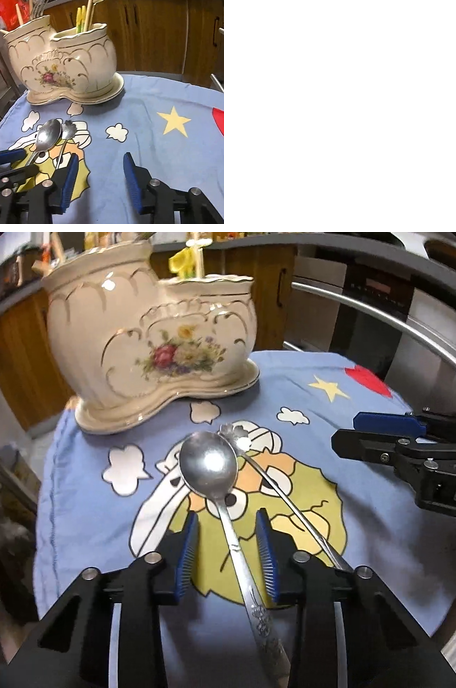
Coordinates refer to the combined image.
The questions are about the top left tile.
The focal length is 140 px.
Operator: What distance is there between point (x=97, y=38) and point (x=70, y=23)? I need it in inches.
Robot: It's about 38.6 in.
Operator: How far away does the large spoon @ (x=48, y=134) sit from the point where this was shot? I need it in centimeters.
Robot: Roughly 18.1 cm.
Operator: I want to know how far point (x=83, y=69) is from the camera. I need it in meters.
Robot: About 0.162 m.
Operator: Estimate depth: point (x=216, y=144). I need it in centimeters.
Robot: About 14.5 cm.
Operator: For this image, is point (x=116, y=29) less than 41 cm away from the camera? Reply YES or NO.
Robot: NO
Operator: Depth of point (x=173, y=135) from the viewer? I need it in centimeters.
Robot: Approximately 16.5 cm.
